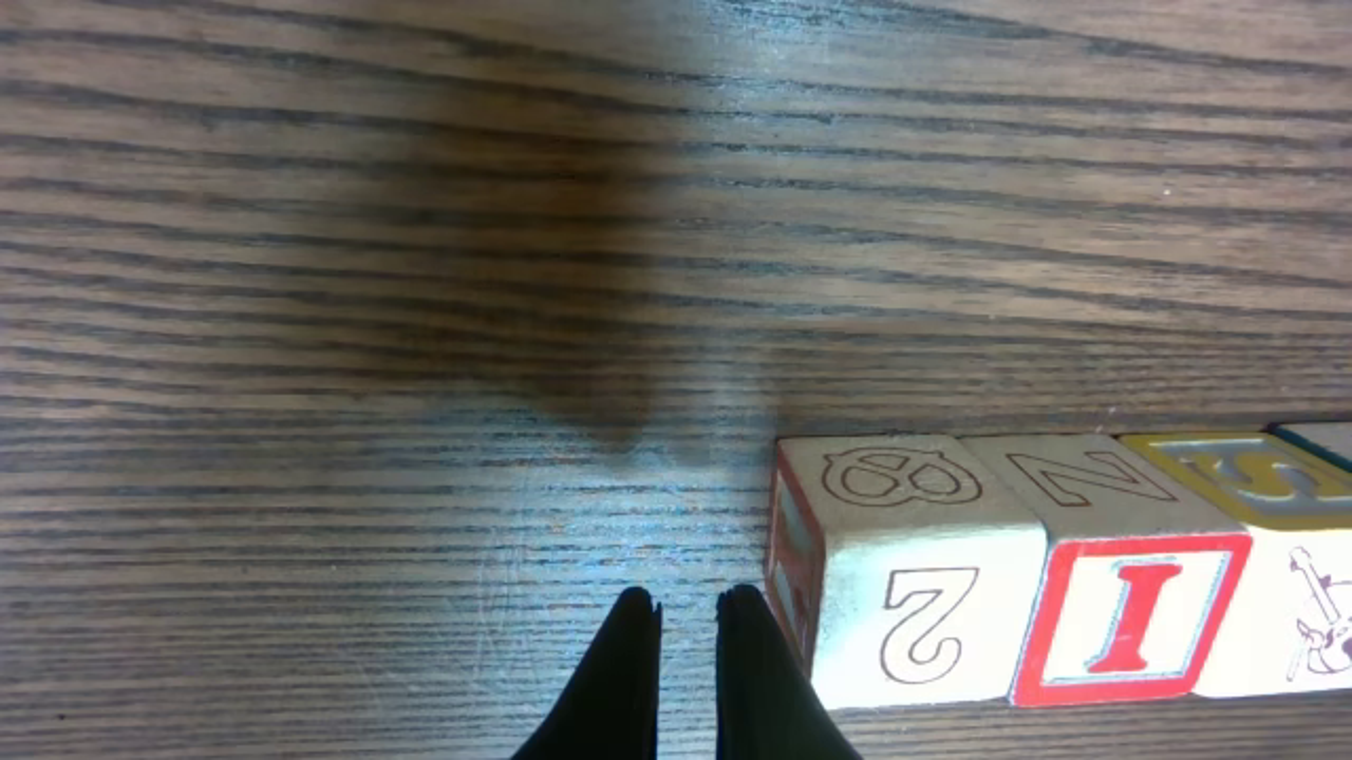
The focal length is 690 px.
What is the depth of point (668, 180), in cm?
9.7
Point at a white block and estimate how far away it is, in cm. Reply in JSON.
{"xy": [909, 552], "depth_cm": 8.8}
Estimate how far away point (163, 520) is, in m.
0.109
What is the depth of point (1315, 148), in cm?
10.4
